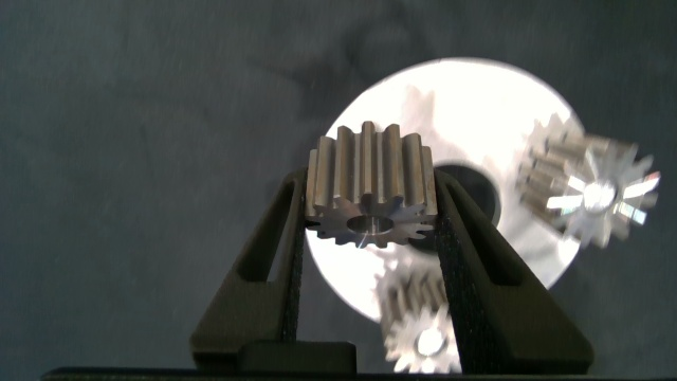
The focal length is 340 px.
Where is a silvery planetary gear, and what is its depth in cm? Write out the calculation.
Pixel: (586, 184)
Edges: (563, 230), (614, 140)
Size in the image = √((614 − 563)² + (230 − 140)²) = 103 px
Physical size ≈ 3.8 cm
Distance = focal length × physical size / size in the image = 340 × 3.8 / 103 = 12.5 cm
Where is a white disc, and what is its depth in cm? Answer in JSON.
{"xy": [471, 102], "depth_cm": 15.0}
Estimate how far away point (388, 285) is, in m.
0.18
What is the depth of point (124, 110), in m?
0.16
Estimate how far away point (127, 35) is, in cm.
15.1
